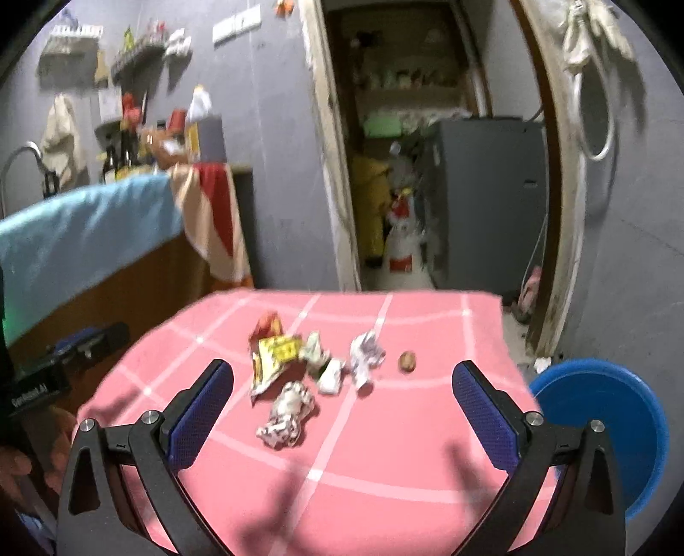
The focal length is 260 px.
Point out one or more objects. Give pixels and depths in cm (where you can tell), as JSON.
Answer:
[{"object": "yellow snack wrapper", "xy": [275, 357], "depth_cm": 22.9}, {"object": "red wrapper", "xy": [269, 326], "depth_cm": 27.6}, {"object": "small brown nut", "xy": [408, 362], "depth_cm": 23.3}, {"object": "blue bin", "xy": [609, 421]}]

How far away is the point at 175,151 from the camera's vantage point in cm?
54.5

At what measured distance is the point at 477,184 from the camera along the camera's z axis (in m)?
0.871

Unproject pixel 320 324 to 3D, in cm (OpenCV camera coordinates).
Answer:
(-2.4, 5.1, 33.3)

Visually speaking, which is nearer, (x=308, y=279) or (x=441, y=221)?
(x=308, y=279)

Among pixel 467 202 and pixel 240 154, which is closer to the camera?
pixel 240 154

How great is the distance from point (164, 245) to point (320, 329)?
31.5 centimetres

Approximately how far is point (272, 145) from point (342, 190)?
0.231m

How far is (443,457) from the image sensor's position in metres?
0.138

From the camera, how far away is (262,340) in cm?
27.0

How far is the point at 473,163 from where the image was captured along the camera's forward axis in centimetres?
83.6

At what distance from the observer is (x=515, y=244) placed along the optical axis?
93.4 centimetres

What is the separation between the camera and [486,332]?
249 mm

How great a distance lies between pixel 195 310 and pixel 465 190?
3.192 ft

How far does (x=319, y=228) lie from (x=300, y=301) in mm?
369

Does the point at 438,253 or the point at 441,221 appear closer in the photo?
the point at 441,221

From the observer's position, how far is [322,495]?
129 millimetres

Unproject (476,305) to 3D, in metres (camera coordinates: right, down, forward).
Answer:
(0.171, 0.026, 0.296)
